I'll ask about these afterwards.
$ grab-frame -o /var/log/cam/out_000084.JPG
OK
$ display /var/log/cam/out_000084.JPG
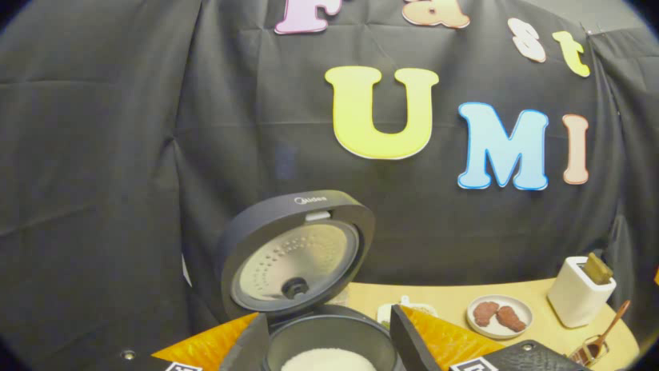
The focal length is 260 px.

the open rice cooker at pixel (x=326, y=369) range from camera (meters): 0.35
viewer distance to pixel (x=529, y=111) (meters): 0.67
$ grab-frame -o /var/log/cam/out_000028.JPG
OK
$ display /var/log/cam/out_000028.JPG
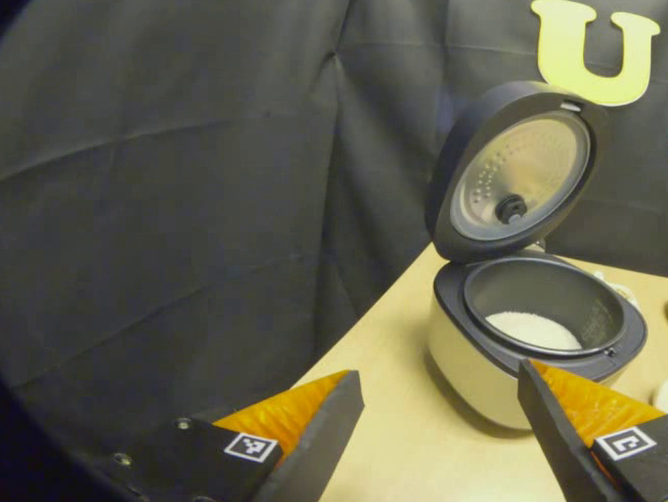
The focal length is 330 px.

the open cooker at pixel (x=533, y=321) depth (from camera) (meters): 0.43
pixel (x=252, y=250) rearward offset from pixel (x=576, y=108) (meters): 0.58
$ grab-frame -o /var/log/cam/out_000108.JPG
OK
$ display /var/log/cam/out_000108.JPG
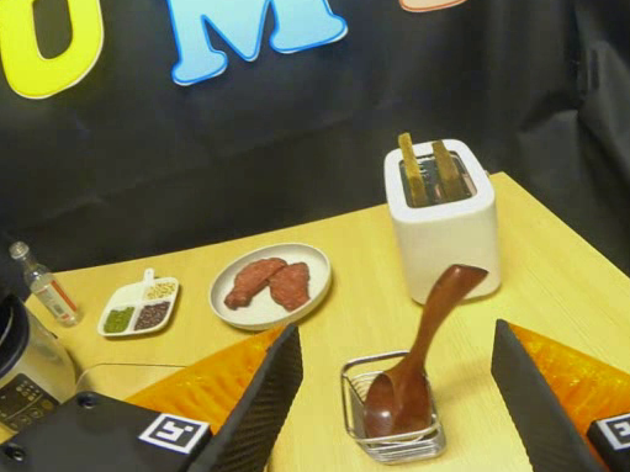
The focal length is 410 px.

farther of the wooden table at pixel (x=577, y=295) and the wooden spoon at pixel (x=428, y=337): wooden table
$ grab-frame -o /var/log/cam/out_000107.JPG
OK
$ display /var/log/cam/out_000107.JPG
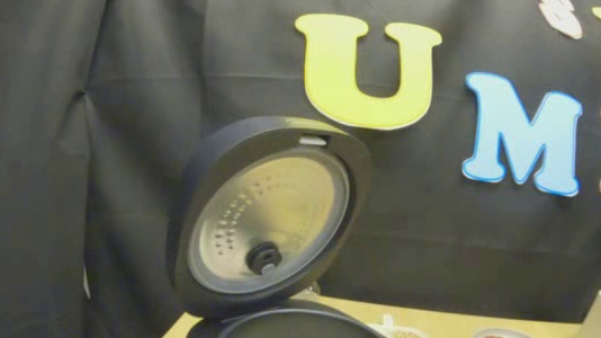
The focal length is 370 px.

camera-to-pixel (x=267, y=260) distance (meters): 0.41
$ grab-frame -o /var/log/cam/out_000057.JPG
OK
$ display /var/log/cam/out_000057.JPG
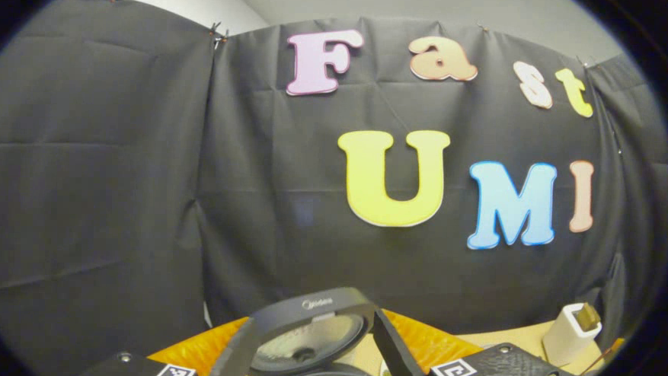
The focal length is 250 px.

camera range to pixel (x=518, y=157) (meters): 0.66
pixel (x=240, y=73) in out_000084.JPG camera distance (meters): 0.79
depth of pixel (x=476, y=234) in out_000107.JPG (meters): 0.85
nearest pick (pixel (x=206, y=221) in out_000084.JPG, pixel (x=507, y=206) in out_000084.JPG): pixel (x=507, y=206) in out_000084.JPG
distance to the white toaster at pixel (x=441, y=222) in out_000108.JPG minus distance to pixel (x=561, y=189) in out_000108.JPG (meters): -0.39
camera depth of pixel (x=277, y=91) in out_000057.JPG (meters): 0.85
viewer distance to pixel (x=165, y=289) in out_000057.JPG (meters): 0.62
